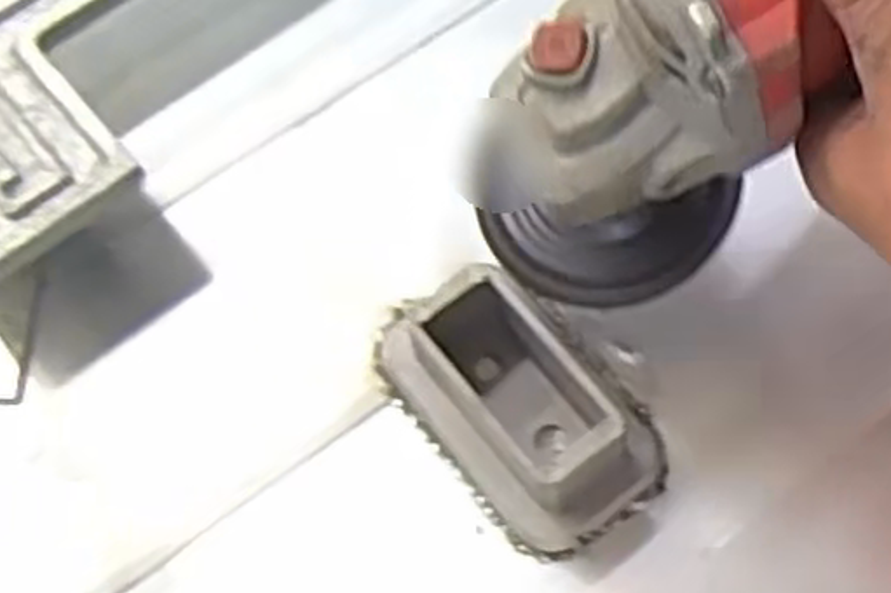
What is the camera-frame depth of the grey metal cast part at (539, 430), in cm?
39.6
